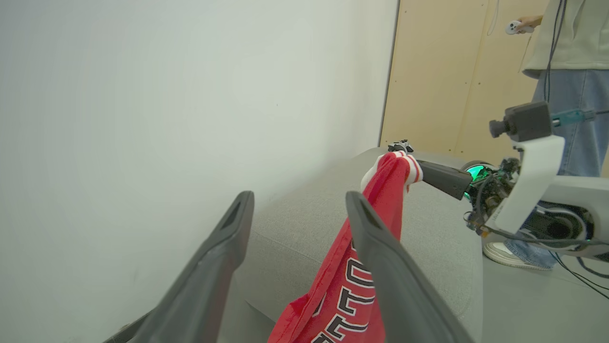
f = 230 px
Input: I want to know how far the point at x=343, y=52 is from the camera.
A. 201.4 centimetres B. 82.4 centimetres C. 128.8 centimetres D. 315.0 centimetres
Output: C. 128.8 centimetres
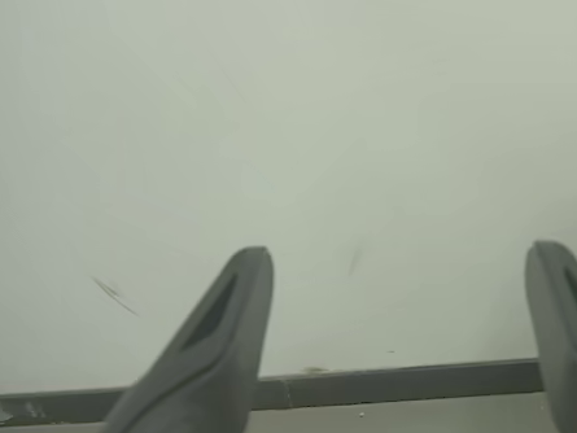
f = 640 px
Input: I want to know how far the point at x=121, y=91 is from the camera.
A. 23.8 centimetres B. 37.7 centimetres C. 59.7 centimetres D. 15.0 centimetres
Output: C. 59.7 centimetres
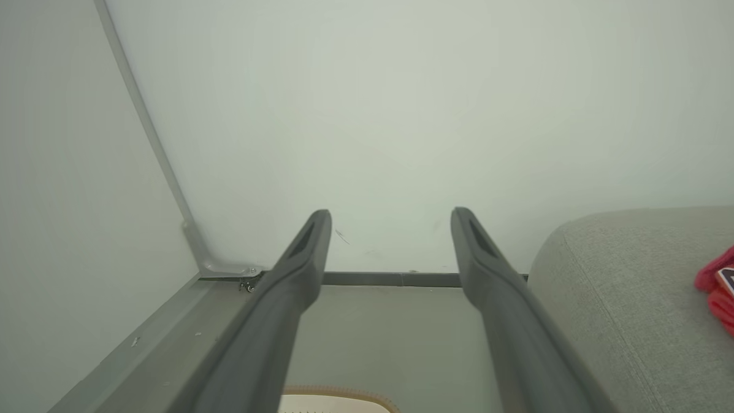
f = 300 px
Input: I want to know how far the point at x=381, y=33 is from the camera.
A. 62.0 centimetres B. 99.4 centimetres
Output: A. 62.0 centimetres
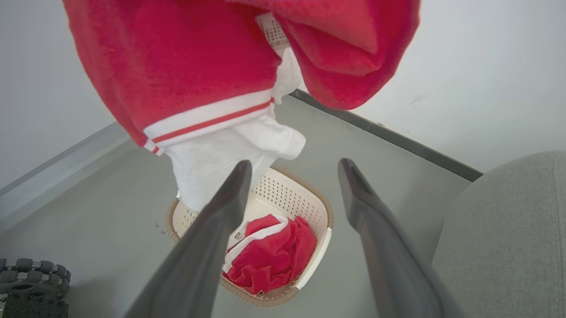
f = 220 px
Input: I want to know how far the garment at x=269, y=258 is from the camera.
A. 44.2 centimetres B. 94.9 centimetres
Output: A. 44.2 centimetres
